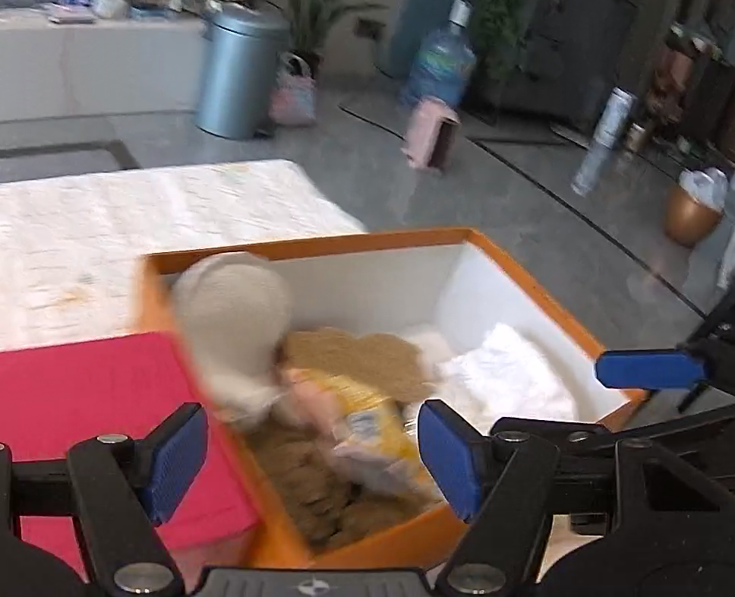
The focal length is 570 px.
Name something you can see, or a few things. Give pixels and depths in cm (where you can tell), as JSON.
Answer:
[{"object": "pale cloth", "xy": [7, 241], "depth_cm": 44.2}, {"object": "orange box", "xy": [529, 279]}, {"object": "pink lid", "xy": [75, 400], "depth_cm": 21.8}]

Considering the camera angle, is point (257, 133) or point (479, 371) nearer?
point (479, 371)

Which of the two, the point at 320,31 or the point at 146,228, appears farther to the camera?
the point at 320,31

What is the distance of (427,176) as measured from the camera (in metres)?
1.95

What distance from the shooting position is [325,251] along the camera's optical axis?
1.311 ft

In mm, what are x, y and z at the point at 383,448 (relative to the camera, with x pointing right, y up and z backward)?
(9, -78, -290)

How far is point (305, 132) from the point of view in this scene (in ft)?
6.34

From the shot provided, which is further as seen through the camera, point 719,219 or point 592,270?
point 719,219

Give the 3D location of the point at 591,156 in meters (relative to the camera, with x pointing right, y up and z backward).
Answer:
(1.226, 0.749, -2.836)

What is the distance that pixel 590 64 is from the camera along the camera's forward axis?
2914 millimetres

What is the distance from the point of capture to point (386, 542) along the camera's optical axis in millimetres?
227

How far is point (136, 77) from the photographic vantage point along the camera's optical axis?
158.9 cm

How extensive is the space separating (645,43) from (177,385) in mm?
4446

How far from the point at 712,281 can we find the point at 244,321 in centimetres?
241.8

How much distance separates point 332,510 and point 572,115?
3.34 m

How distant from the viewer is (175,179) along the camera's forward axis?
24.31 inches

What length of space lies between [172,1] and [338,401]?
176.1 cm

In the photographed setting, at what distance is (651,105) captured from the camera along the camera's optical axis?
151.52 inches
